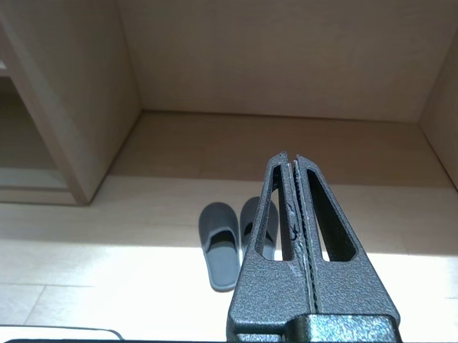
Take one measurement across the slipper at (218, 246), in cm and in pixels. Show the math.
Real span ≈ 9.5 cm
Edge pixels: (203, 248), (238, 245)
Span in the image = √((238 - 203)² + (248 - 245)²) = 35 px
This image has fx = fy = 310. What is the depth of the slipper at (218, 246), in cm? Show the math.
Depth = focal length × real span / span in the image = 310 × 9.5 / 35 = 84.1 cm
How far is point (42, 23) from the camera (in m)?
0.687
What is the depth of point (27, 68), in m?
0.653
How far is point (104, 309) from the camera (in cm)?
71.4
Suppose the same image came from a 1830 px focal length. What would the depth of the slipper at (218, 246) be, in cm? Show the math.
Depth = focal length × real span / span in the image = 1830 × 9.5 / 35 = 496.7 cm
